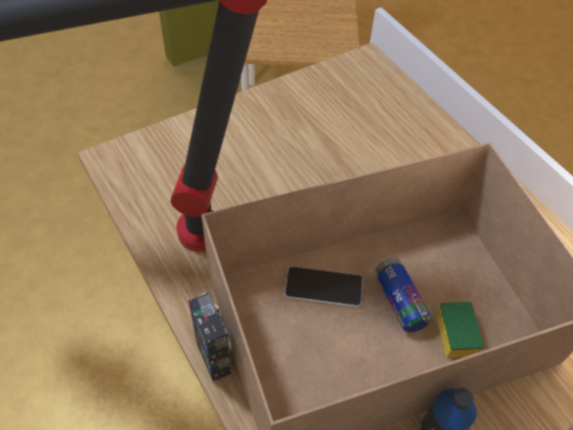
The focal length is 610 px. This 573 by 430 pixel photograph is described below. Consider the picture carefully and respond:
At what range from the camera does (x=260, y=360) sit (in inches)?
46.30

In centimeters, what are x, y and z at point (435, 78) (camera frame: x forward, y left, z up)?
(159.8, -38.7, 35.6)

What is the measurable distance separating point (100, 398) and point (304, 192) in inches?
43.33

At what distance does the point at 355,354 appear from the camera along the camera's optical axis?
1.190 metres

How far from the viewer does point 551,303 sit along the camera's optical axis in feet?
3.851

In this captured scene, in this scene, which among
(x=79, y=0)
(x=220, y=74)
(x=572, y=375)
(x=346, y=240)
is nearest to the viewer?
(x=79, y=0)

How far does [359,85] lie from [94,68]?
155.7cm

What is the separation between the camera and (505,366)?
42.12 inches

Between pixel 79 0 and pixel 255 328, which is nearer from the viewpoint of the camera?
pixel 79 0

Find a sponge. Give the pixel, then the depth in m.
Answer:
[459, 329], 1.184 m

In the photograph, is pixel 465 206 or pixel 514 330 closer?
pixel 514 330

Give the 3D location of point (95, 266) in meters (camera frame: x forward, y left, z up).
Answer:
(2.139, 0.666, -0.180)

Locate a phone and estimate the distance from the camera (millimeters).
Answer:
[323,287], 1269 millimeters

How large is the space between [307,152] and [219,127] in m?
0.495

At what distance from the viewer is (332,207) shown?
122.8 centimetres

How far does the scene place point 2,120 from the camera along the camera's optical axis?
254.7 cm

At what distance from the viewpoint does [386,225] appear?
135.6 centimetres

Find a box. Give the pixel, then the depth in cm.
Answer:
[211, 336], 102.0 cm

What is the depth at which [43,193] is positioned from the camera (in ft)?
7.631

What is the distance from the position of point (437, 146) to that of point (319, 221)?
46.2 cm
